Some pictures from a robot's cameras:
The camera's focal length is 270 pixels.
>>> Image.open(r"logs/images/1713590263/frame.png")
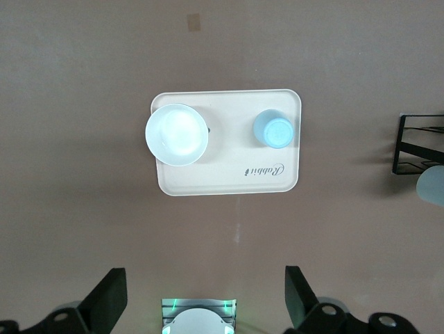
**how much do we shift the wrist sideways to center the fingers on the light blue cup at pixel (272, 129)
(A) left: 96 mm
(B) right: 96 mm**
(B)

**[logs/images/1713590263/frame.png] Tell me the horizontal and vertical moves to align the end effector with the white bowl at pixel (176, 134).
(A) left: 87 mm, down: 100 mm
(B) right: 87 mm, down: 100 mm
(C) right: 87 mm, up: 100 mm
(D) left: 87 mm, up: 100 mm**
(D)

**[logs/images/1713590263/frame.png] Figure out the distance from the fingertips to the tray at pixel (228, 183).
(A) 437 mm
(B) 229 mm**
(A)

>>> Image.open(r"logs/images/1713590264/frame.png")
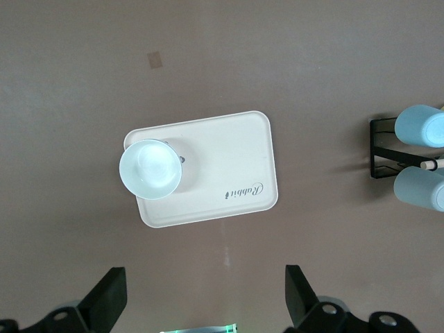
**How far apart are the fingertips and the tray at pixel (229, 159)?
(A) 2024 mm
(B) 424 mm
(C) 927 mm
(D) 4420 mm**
(B)

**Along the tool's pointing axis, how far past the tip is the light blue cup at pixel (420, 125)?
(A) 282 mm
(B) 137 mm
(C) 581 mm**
(A)

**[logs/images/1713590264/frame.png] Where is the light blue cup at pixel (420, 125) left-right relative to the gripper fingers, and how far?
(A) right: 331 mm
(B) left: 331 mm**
(A)

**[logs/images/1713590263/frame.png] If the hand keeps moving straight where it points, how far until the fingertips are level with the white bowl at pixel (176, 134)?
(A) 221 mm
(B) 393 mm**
(B)

